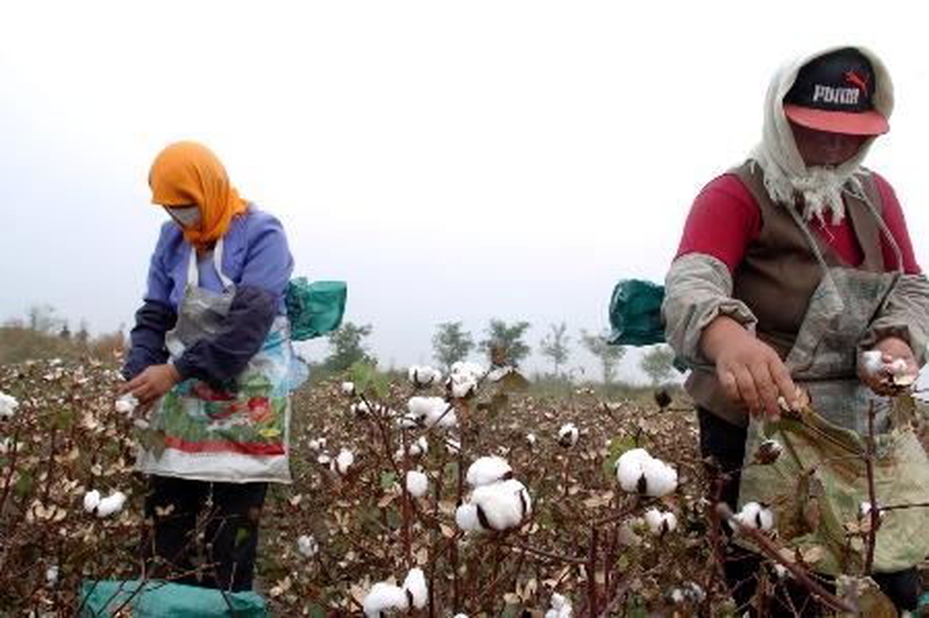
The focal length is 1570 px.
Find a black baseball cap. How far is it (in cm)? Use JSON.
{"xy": [837, 96], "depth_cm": 409.5}
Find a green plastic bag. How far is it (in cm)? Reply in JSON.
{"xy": [636, 313], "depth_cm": 446.8}
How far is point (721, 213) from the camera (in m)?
4.127
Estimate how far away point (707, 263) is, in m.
4.038
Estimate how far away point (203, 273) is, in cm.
510.0
